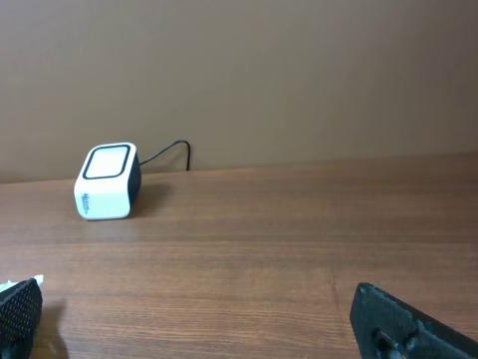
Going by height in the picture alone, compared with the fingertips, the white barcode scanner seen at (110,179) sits higher.
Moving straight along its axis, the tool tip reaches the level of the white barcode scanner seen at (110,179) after 38.4 centimeters.
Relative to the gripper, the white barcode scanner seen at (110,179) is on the left.
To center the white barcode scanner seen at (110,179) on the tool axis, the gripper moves 13.7 centimeters left and 14.0 centimeters down.
